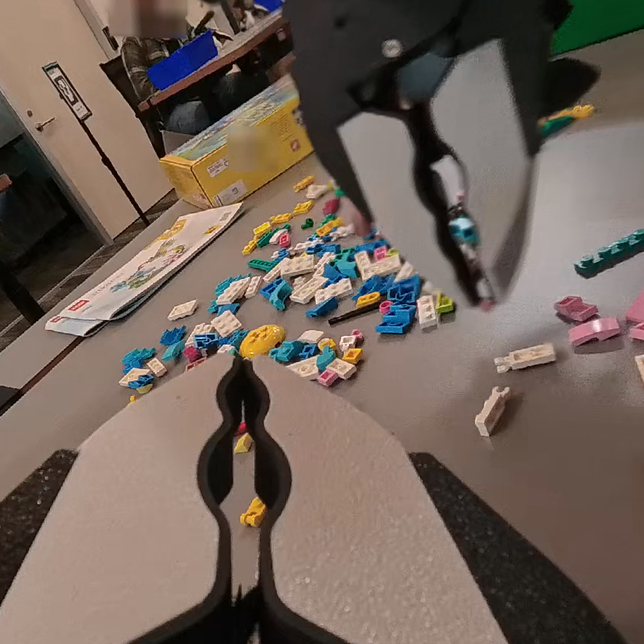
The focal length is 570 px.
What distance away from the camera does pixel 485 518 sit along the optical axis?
0.277 ft

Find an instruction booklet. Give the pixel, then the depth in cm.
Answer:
(152, 268), 59.1 cm

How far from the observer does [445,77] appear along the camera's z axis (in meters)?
0.23

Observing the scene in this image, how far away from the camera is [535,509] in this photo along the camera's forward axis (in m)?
0.19

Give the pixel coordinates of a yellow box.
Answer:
(232,158)

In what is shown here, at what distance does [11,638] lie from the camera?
0.186 ft

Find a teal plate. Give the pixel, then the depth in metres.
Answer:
[615,251], 0.280 metres

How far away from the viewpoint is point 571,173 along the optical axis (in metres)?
0.37

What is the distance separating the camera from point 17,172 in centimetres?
389.3

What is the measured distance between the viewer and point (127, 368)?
1.349 ft
